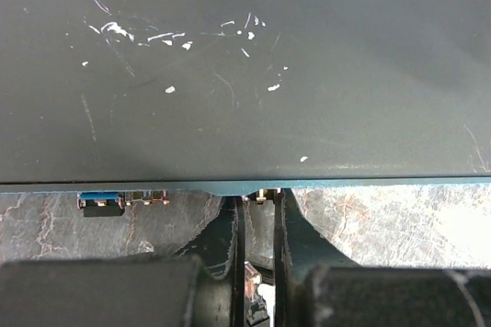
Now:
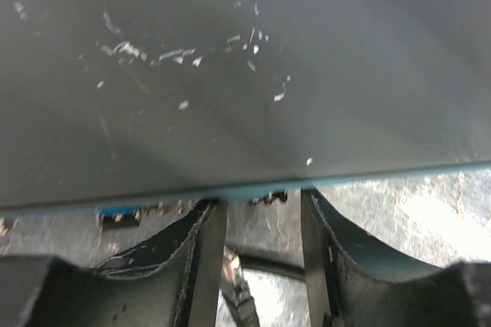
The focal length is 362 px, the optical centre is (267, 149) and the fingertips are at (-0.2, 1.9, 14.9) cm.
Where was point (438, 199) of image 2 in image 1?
[480, 221]
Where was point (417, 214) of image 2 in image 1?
[457, 237]
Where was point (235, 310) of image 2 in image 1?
out of view
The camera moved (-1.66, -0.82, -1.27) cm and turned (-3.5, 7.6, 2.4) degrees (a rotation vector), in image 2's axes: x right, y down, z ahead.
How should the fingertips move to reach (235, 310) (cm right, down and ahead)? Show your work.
Match in image 1: out of view, so can't triangulate
Depth ~ 16.7 cm
Right of the camera = (x - centre x) * depth / focal length = (235 - 267) * 16.7 / 362 = -1.5 cm
Down from the camera = (y - centre y) * depth / focal length = (310 - 149) * 16.7 / 362 = 7.4 cm
From the fingertips = (right, down, depth) - fingertips = (-1.5, 7.4, 16.7) - (-0.2, 1.9, 14.9) = (-1.3, 5.5, 1.8) cm
Between the fingers? no
